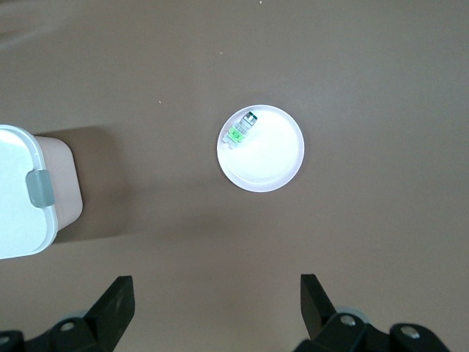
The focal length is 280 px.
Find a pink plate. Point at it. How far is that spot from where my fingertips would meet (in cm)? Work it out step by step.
Where the fingertips would meet: pixel (217, 280), depth ~ 16.4 cm
Pink plate: pixel (275, 165), depth ~ 61.4 cm
Forward = object depth - fingertip depth = 61.4 - 16.4 = 45.0 cm
Right of the fingertips ~ 9.5 cm
Down from the fingertips ~ -8.5 cm
Straight-line distance = sqrt(forward**2 + right**2 + down**2) = sqrt(45.0**2 + 9.5**2 + (-8.5)**2) = 46.8 cm
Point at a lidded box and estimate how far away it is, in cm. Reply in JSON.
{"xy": [22, 199], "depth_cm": 49.5}
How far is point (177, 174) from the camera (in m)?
0.632
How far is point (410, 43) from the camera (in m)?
0.570
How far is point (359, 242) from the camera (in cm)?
63.2
